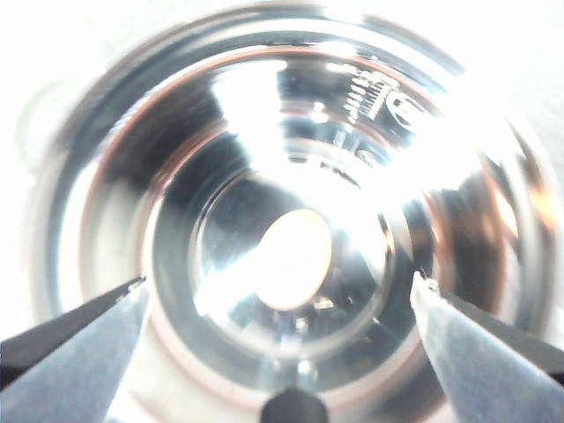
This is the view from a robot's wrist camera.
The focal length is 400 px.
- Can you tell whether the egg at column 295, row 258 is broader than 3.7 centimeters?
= Yep.
